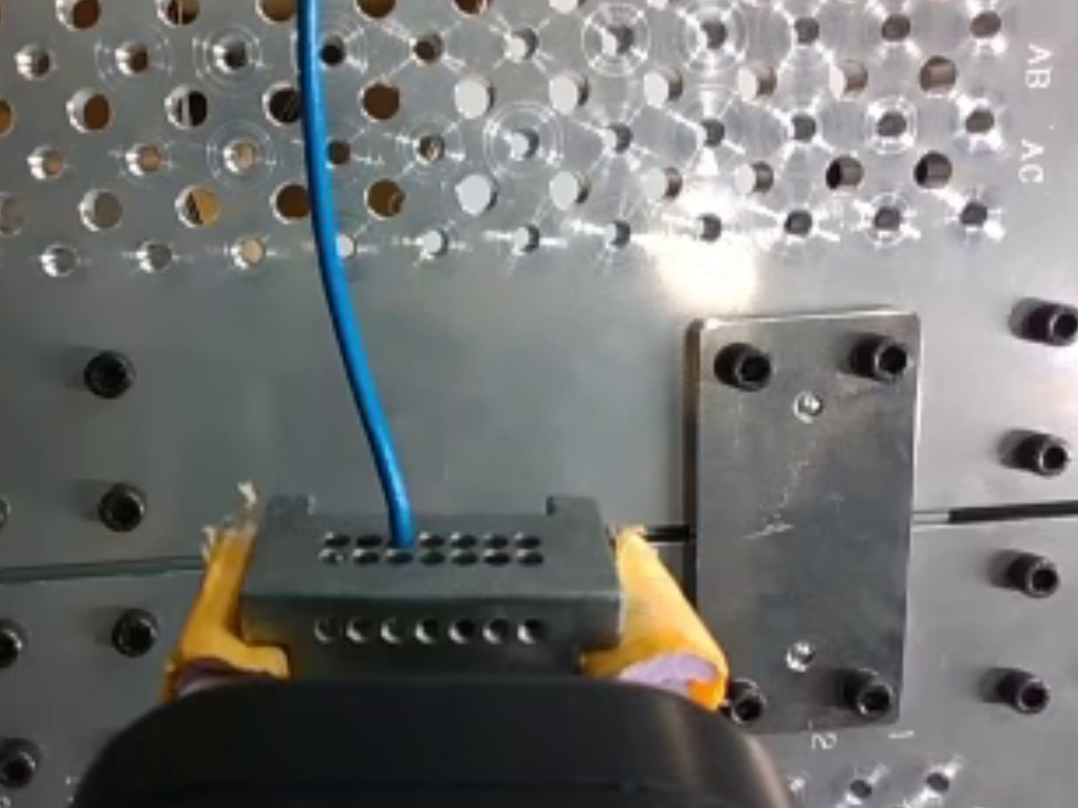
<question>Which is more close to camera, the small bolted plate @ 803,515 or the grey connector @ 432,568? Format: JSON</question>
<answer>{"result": "grey connector"}</answer>
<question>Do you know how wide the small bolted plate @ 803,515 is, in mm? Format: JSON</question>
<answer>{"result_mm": 51}</answer>
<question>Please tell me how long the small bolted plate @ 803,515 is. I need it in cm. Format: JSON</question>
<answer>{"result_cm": 10.0}</answer>
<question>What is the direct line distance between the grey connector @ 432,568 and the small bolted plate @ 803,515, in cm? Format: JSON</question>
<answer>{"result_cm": 15.5}</answer>
